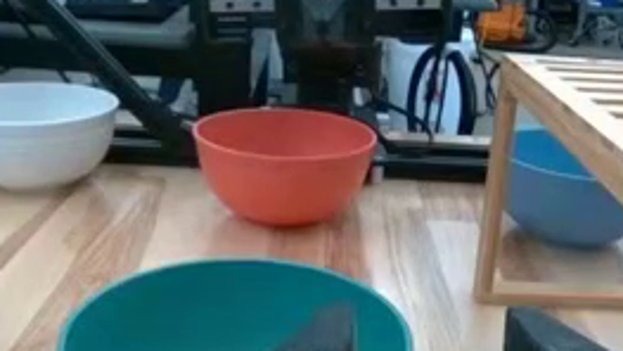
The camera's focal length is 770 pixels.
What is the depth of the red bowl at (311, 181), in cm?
61.2
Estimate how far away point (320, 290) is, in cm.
38.2
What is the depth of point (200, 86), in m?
1.101
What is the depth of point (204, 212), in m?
0.648
